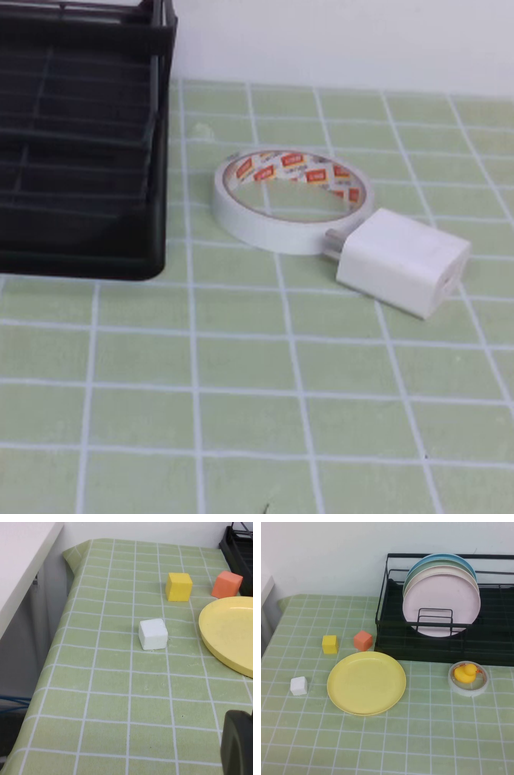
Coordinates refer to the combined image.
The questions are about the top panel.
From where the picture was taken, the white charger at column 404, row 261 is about 47.2 cm away.
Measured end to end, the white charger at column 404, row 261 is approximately 7.4 cm.
